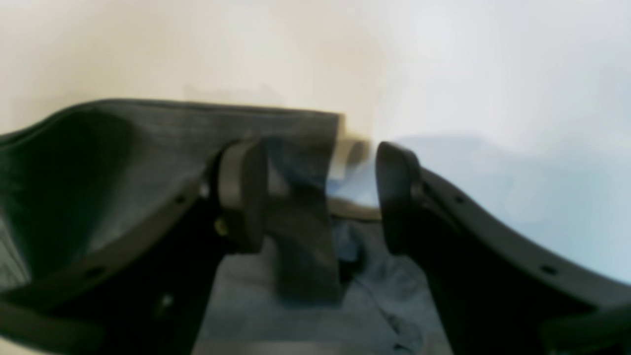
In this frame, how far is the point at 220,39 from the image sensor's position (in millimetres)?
96

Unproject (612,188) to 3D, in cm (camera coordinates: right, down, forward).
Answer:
(15.8, 0.6, 14.1)

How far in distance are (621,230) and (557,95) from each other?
122 mm

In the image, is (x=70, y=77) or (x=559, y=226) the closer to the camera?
(x=70, y=77)

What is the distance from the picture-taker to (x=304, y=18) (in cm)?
9.2

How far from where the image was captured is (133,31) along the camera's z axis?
0.094m

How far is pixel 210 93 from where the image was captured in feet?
0.354

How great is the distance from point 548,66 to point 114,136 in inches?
6.74

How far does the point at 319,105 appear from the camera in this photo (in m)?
0.113

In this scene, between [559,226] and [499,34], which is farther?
[559,226]

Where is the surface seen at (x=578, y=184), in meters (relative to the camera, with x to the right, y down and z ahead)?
(0.138, 0.003, 0.140)

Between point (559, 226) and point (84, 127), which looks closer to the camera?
point (84, 127)

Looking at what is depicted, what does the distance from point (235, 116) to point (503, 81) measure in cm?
10.7

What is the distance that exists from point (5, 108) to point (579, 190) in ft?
0.902

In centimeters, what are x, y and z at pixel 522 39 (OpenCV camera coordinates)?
(7.5, -5.0, 9.6)

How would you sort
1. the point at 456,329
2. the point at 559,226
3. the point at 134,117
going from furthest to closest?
the point at 559,226
the point at 134,117
the point at 456,329

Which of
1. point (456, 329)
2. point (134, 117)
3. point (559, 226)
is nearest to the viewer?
point (456, 329)

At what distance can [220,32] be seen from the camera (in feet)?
0.310

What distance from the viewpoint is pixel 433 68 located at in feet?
0.340

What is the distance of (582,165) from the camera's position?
0.132 m

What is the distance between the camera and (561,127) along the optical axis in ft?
0.393

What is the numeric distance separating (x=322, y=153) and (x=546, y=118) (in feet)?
0.327

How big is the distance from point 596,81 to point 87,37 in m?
0.193
